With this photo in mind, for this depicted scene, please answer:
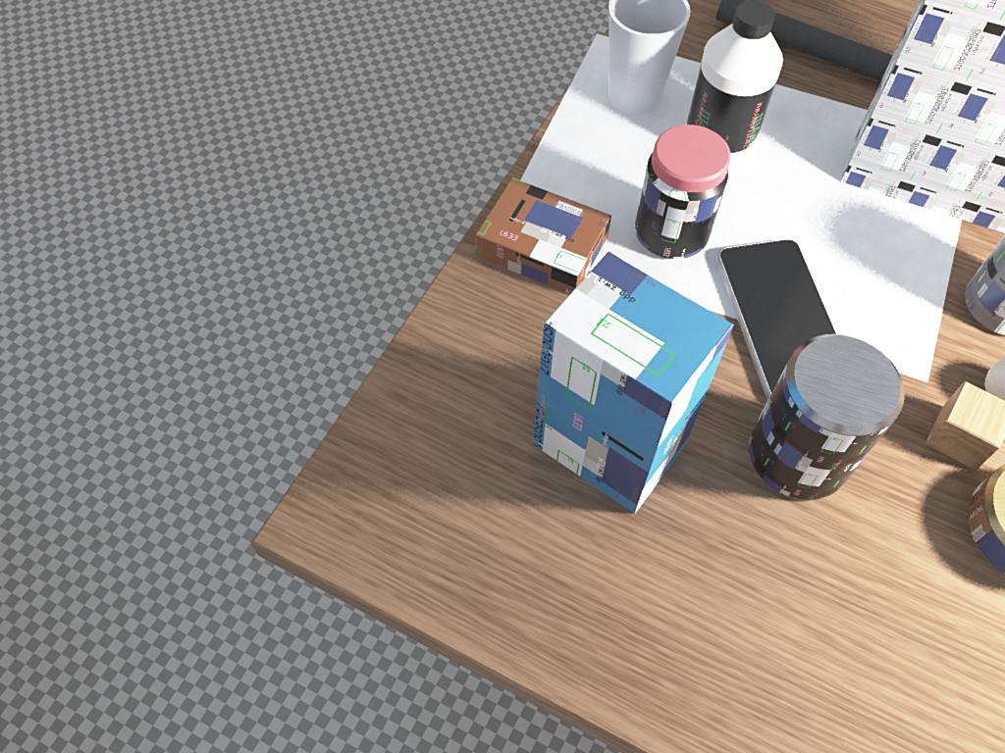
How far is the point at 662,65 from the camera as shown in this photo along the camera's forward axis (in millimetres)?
815

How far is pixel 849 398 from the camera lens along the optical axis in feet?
1.956

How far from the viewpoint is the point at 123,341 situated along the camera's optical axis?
1.538 metres

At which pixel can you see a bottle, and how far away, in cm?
[738,78], 75.6 cm

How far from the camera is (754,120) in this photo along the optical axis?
2.614ft

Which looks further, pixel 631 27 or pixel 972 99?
pixel 631 27

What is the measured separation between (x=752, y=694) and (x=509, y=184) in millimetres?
429

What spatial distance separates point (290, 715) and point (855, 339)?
3.069 feet

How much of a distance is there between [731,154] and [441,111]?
106.9cm

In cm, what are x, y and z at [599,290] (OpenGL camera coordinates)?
(5.8, 5.1, -57.2)

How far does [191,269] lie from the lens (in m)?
1.611

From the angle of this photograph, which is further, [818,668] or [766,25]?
[766,25]

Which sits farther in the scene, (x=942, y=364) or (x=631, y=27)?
(x=631, y=27)

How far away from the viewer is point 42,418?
1467mm

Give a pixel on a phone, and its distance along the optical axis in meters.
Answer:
[773,302], 0.756 meters

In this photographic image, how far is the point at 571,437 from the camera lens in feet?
2.129

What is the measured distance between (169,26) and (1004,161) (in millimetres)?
1657

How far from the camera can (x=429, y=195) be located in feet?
5.571

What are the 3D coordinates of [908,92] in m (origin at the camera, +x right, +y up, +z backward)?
(0.310, 0.217, -0.732)
